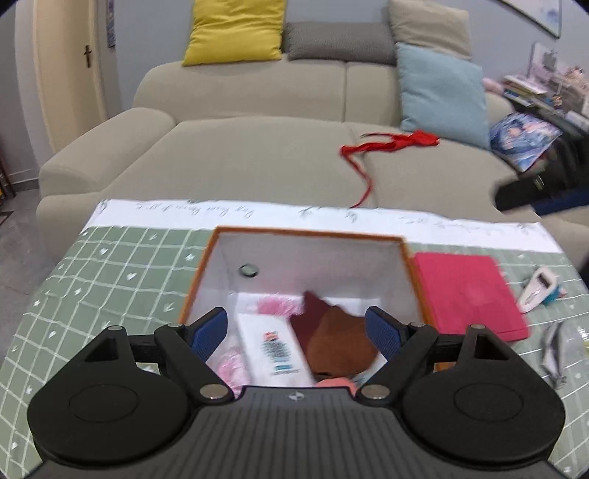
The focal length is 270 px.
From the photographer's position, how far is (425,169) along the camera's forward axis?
698mm

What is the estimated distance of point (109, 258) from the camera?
0.407m

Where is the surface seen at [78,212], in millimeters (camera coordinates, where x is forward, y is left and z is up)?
(581, 601, 92)

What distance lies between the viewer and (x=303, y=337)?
0.315 metres

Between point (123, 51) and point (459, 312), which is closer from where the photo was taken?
point (459, 312)

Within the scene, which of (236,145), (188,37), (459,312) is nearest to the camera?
(459,312)

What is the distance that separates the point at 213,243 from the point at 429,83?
3.528 ft

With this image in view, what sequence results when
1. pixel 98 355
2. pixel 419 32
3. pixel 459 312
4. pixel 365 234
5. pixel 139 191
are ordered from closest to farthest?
1. pixel 98 355
2. pixel 459 312
3. pixel 365 234
4. pixel 139 191
5. pixel 419 32

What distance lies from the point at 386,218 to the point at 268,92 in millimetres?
811

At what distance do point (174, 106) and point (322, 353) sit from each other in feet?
3.893

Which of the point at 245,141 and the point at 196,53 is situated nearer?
the point at 245,141

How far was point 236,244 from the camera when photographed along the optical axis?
0.310 meters

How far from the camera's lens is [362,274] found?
1.096 ft

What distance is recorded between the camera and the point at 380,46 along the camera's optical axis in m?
0.926

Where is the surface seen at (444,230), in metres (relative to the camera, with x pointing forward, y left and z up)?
(0.502, -0.302, 0.031)

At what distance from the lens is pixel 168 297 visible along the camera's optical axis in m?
0.358

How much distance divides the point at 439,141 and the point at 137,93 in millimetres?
1335

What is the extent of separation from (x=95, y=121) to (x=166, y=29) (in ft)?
5.784

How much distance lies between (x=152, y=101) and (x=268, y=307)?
1170mm

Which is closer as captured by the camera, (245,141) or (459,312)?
(459,312)

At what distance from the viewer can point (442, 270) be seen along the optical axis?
10.00 inches

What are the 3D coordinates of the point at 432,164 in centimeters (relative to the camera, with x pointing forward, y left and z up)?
(71.8, -40.5, 24.0)

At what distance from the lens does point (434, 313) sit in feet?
0.706
